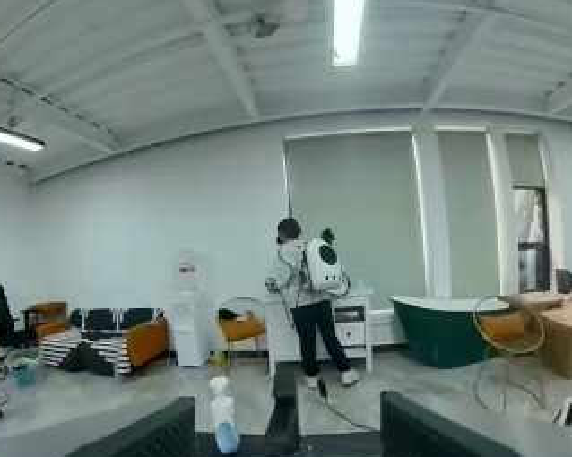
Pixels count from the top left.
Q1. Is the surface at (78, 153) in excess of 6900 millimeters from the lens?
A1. No

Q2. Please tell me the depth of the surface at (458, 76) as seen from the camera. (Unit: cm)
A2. 243.2 centimeters

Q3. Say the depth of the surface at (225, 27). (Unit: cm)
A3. 178.2 centimeters

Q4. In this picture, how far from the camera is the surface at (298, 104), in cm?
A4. 284.8 centimeters

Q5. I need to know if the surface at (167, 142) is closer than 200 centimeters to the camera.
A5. No

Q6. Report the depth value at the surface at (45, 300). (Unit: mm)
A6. 3268 millimeters

